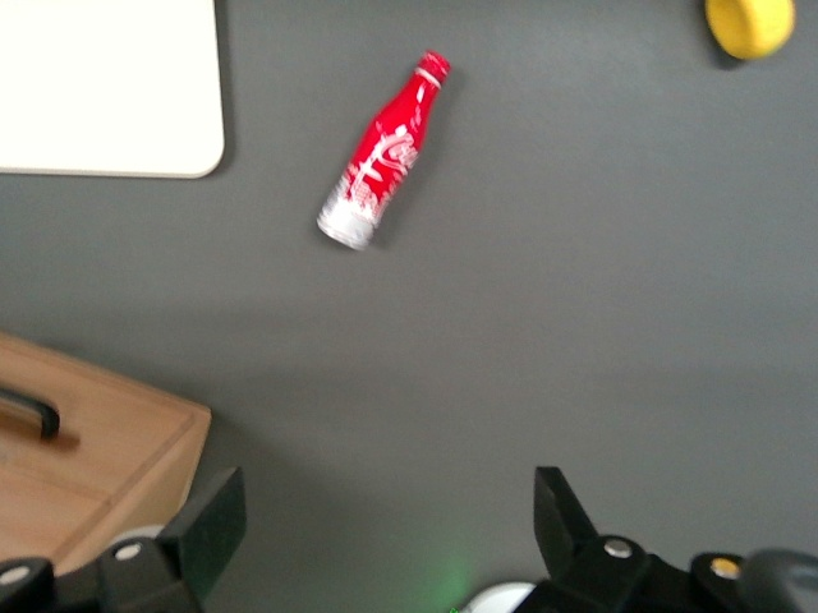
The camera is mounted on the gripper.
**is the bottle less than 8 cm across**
yes

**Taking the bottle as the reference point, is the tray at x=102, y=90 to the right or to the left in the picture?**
left

